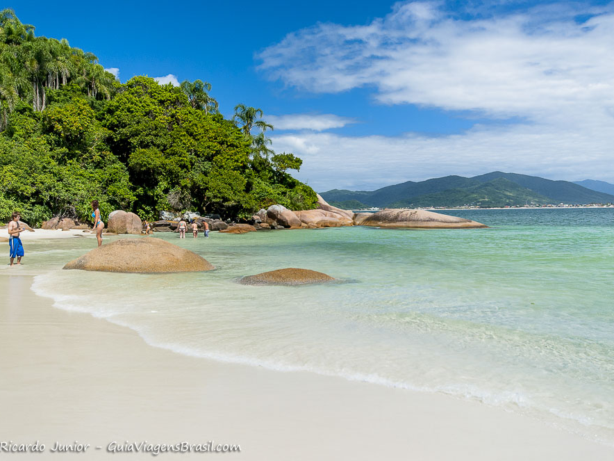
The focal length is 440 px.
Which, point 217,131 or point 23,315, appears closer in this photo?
point 23,315

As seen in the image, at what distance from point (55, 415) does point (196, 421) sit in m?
0.97

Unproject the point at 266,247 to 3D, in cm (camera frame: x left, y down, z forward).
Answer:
(186, 77, 2033)

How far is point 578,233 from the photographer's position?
98.7 ft

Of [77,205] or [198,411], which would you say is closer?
[198,411]

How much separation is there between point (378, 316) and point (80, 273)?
25.0ft

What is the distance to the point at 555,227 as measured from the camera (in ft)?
131

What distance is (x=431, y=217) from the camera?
38871mm

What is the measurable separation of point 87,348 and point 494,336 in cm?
474

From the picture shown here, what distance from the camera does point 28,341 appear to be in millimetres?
5029

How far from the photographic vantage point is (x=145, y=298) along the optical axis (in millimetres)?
7729

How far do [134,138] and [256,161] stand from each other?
1374cm

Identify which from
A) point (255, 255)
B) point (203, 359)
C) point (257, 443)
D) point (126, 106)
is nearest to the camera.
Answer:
point (257, 443)

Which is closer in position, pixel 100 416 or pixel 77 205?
pixel 100 416

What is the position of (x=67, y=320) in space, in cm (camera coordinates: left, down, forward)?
(328, 122, 610)

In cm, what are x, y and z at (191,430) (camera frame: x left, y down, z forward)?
(76, 132, 292)

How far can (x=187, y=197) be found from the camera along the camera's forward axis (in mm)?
38728

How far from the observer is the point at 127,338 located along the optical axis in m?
5.19

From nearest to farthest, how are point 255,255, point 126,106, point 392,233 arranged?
point 255,255, point 392,233, point 126,106

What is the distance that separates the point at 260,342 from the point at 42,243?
20446mm

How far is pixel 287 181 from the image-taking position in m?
50.4

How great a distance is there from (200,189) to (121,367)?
35963mm

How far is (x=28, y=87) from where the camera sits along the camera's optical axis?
43.7 m
